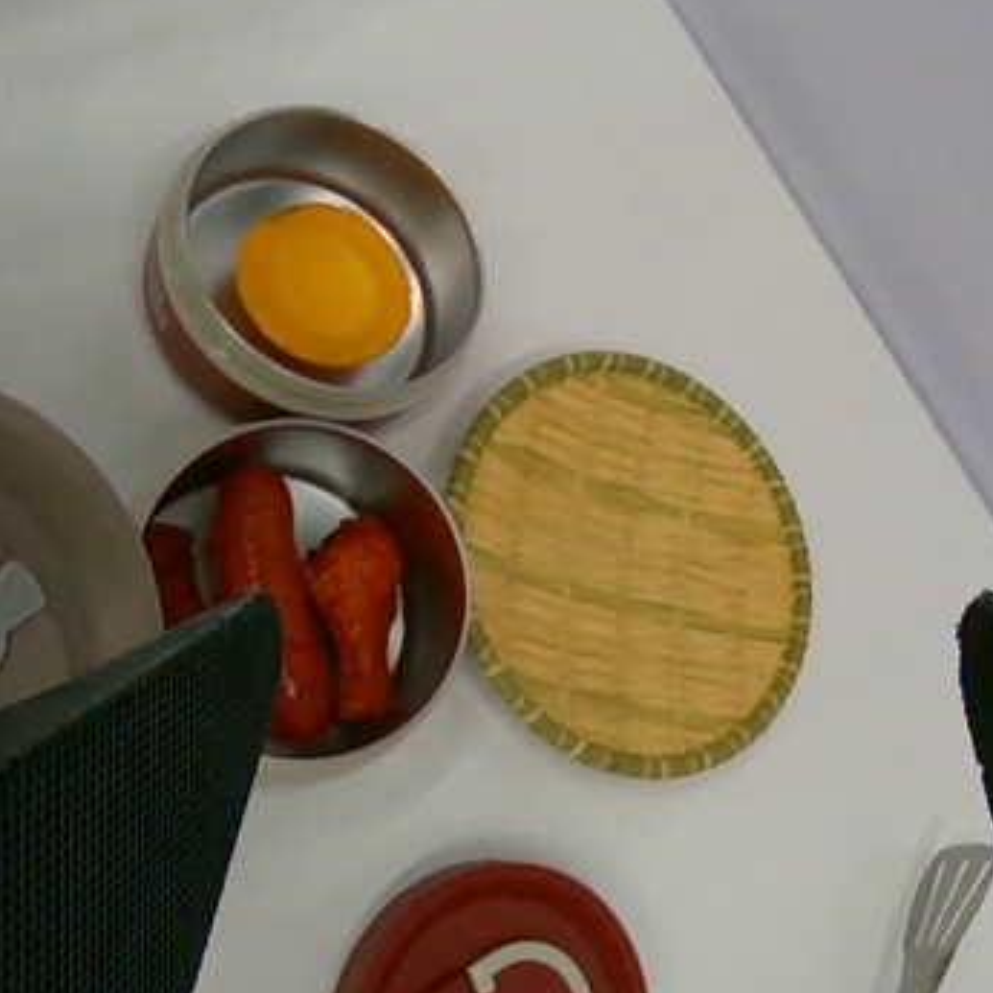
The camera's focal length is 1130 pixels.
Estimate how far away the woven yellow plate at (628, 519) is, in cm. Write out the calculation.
Actual size ≈ 17.6 cm
Edges: (602, 352), (667, 776)
Apparent size = sqrt((667 - 602)^2 + (776 - 352)^2) = 429 px
Depth = focal length * actual size / apparent size = 1130 * 17.6 / 429 = 46.4 cm
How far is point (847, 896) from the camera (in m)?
0.496
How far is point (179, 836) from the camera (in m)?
0.116
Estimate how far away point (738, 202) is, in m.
0.590
